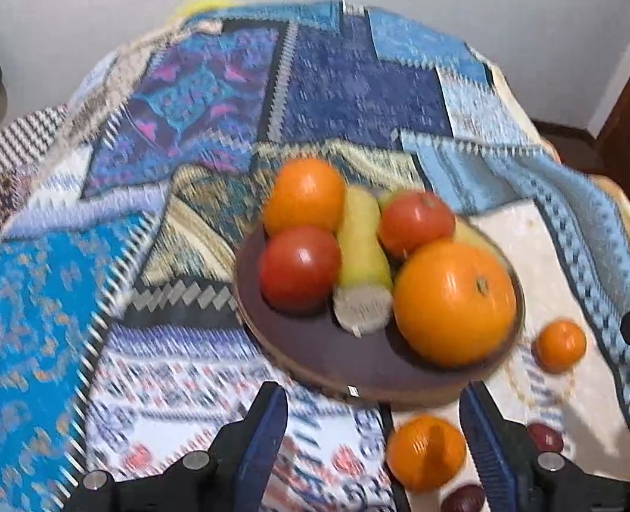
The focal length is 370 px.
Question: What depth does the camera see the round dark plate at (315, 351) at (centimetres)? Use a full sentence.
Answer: From the lens, the round dark plate at (315, 351) is about 18.8 cm away.

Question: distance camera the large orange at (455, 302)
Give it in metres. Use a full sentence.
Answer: The camera sees the large orange at (455, 302) at a depth of 0.163 m.

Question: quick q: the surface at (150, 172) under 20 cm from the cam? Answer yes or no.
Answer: No

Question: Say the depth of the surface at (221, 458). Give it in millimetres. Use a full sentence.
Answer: Along the camera's viewing axis, the surface at (221, 458) is 75 mm out.

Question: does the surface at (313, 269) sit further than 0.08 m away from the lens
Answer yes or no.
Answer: Yes

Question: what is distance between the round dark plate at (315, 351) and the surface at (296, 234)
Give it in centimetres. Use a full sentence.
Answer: From the round dark plate at (315, 351) to the surface at (296, 234) it is 6.4 cm.

